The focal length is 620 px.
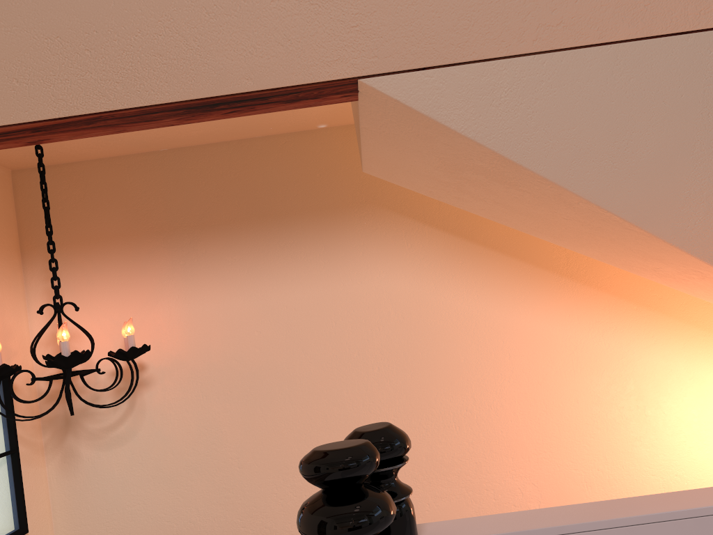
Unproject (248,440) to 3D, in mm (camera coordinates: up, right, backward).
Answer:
(-627, -454, -2606)

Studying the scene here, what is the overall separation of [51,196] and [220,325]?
0.93 metres

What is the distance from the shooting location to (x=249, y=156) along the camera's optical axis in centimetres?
269

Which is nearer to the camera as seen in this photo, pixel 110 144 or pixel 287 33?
pixel 287 33

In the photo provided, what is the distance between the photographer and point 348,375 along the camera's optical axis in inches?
103

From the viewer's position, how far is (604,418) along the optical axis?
2571mm

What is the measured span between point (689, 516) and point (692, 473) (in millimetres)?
1755

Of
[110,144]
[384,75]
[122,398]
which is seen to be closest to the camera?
[384,75]

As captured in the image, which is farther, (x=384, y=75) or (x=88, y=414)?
(x=88, y=414)

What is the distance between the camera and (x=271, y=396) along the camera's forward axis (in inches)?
103

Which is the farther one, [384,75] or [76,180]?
[76,180]

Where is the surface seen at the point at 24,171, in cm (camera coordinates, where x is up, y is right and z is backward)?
(53, -146, -270)

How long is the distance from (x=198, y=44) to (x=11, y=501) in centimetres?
198

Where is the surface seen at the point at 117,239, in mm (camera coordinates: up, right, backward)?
(225, -1033, -2665)

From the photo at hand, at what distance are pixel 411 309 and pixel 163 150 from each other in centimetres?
129

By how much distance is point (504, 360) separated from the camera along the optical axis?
8.50ft

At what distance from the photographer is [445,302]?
103 inches

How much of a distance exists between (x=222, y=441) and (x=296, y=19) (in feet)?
6.17

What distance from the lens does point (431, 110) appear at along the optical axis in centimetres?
137

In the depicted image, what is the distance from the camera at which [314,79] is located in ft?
4.31

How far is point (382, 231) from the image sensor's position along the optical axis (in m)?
2.64

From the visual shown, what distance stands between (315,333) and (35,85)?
1561mm

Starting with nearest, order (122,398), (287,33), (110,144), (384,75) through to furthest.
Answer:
(287,33) < (384,75) < (122,398) < (110,144)
